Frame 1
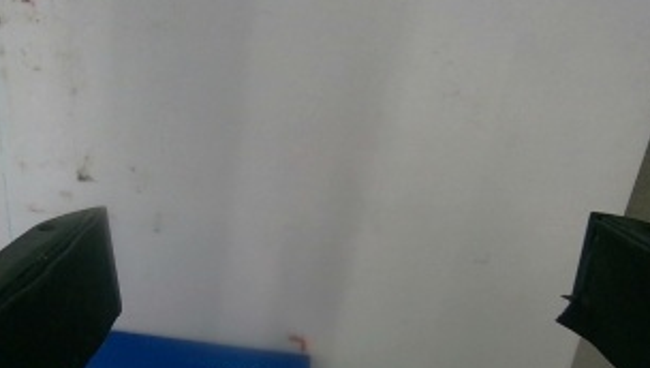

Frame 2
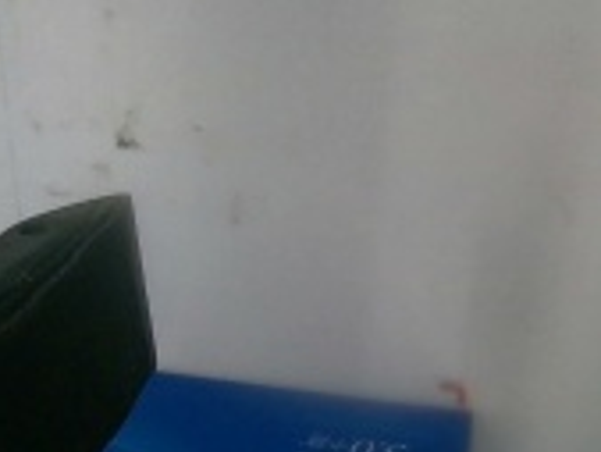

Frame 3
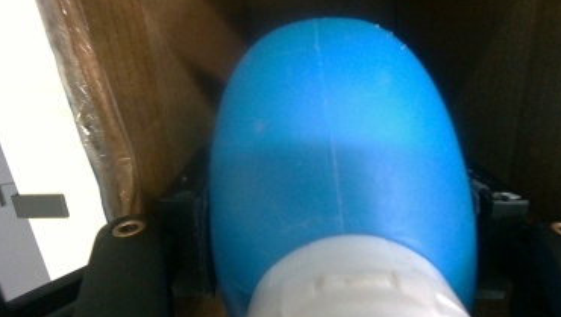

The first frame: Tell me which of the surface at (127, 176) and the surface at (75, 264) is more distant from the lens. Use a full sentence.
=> Given the surface at (127, 176) and the surface at (75, 264), the farther one from the lens is the surface at (127, 176).
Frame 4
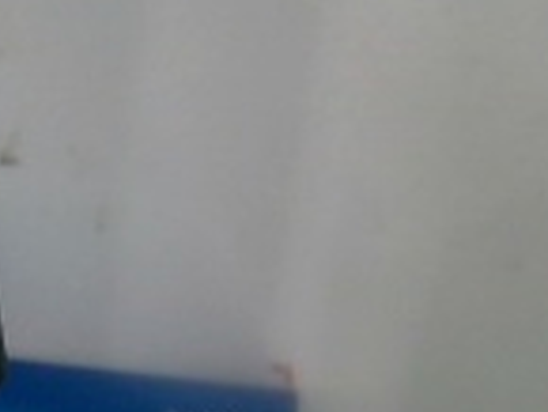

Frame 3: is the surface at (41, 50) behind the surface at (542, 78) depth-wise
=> Yes
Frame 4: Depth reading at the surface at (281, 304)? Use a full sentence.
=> The surface at (281, 304) has a depth from the camera of 328 millimetres.
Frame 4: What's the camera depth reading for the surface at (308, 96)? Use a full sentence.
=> The camera is separated from the surface at (308, 96) by 301 millimetres.
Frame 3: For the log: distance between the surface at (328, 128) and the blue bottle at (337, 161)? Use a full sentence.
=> In the real scene, the surface at (328, 128) and the blue bottle at (337, 161) are separated by 8 millimetres, point to point.
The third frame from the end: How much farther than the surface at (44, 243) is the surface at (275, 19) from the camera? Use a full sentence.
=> The depth gap between the surface at (44, 243) and the farther surface at (275, 19) is 150 millimetres.
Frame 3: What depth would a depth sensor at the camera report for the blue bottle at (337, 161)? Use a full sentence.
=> The z-distance from the camera to the blue bottle at (337, 161) is 69 millimetres.
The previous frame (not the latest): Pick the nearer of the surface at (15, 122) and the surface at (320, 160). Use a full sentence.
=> Between the surface at (15, 122) and the surface at (320, 160), the one more in the foreground is the surface at (320, 160).
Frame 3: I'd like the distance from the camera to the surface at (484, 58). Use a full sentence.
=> Seen from the camera, the surface at (484, 58) lies at a depth of 98 millimetres.
